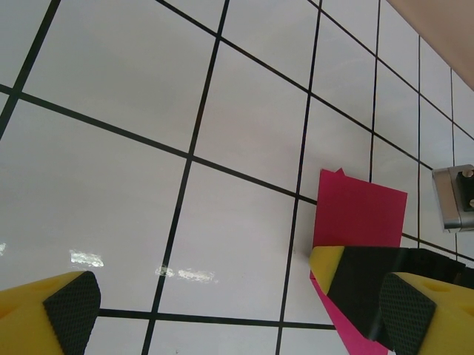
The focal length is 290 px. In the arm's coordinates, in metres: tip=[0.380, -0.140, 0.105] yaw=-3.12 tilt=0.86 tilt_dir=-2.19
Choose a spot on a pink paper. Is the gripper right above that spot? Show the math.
Pink paper: at (359, 212)
Where the gripper would land: (146, 263)
Offset right in the picture ≈ 0.206 m
Offset up in the picture ≈ 0.039 m
Picture right, in the arm's axes = (cos(yaw), sin(yaw)) = (cos(-3.12), sin(-3.12)) = (-1.000, -0.022)
Picture up, in the arm's axes = (-sin(yaw), cos(yaw)) = (0.022, -1.000)
Move = offset right * picture right + offset up * picture up = 0.206 * (-1.000, -0.022) + 0.039 * (0.022, -1.000) = (-0.205, -0.044) m
Target = tip + move = (0.380, -0.140) + (-0.205, -0.044) = (0.175, -0.184) m
Length of the move = sqrt((-0.205)^2 + (-0.044)^2) = 0.210 m
Lined up (within 0.02 m)? 0.210 >= 0.02, so no
